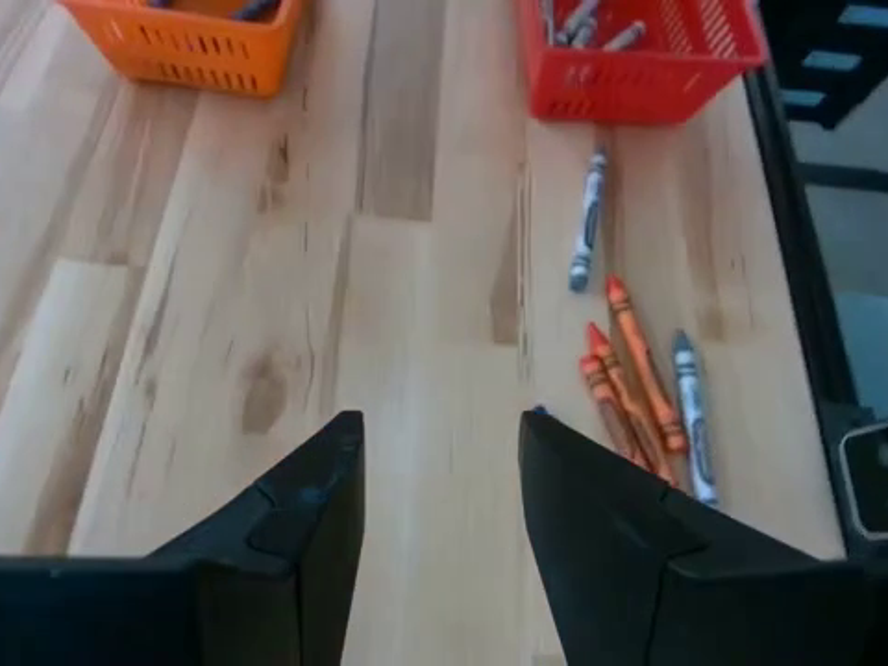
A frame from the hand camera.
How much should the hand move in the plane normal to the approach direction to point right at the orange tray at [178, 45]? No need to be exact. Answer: left 118 mm; up 91 mm
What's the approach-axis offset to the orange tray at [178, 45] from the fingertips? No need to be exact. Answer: 229 mm
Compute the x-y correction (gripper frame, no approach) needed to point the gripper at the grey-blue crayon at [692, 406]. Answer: right 121 mm; down 62 mm
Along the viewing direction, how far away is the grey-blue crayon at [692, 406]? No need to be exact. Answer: 262 mm
